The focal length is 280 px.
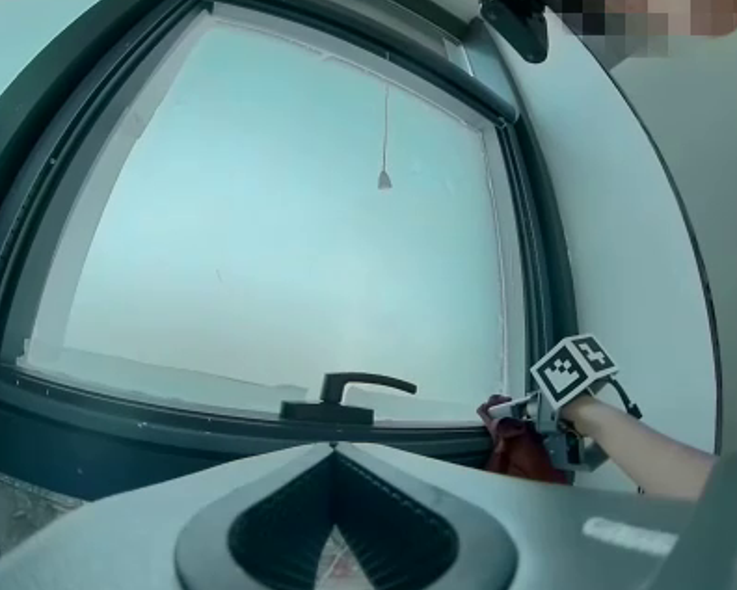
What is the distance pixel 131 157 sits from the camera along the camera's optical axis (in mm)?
295

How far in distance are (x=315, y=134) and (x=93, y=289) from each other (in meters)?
0.417

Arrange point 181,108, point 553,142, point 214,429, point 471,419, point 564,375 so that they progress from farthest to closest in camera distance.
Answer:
1. point 553,142
2. point 471,419
3. point 181,108
4. point 564,375
5. point 214,429

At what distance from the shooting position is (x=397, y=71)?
0.561 meters

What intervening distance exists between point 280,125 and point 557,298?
1.992ft

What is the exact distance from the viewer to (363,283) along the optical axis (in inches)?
16.61

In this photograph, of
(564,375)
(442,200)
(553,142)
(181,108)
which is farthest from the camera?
(553,142)

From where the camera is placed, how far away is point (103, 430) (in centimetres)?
16.2

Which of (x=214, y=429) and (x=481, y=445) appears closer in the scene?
(x=214, y=429)

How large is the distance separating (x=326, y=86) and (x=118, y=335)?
22.65 inches

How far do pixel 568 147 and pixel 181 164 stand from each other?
830 millimetres

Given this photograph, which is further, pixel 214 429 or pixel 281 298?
pixel 281 298

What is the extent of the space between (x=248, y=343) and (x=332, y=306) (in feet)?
0.412

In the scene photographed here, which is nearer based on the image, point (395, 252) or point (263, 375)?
point (263, 375)

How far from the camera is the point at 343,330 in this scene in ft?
1.271

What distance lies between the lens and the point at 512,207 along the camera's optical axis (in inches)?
24.16

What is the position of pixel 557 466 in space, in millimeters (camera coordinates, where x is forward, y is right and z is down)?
(306, 255, 218)

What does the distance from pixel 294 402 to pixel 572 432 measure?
0.345 m

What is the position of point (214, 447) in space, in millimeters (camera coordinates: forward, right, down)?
(209, -135, 139)

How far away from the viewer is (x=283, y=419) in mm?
284

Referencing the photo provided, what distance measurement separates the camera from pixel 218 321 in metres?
0.310

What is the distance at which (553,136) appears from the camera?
63.6 cm

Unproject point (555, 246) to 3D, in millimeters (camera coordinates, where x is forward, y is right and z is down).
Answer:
(557, 399, -105)
